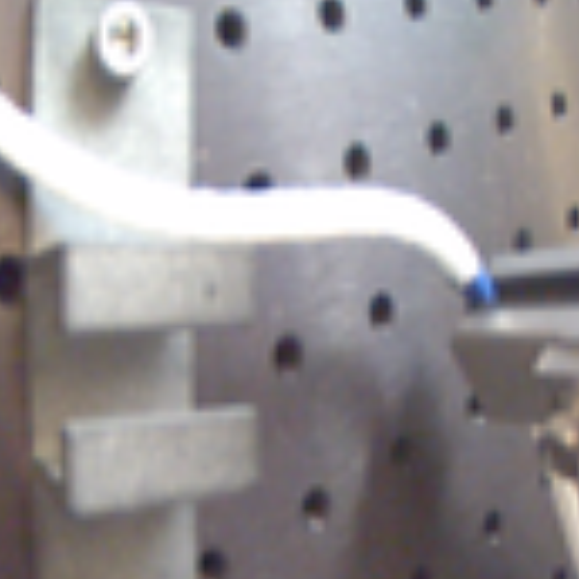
> Depth reading at the spot at (84, 198), in cm? Answer in a sentence.
From the lens, the spot at (84, 198) is about 10.5 centimeters away.
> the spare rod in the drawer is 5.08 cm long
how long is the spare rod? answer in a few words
5.08 cm
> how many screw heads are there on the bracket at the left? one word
one
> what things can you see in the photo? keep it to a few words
a cable, a metal bracket with a screw, a perforated board and gripper jaws
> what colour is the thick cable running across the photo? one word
white
> farther from camera: the point @ (131, 319) or the black perforated table @ (306, 575)? Answer in a sentence.
Between the point @ (131, 319) and the black perforated table @ (306, 575), the more distant from the lens is the black perforated table.
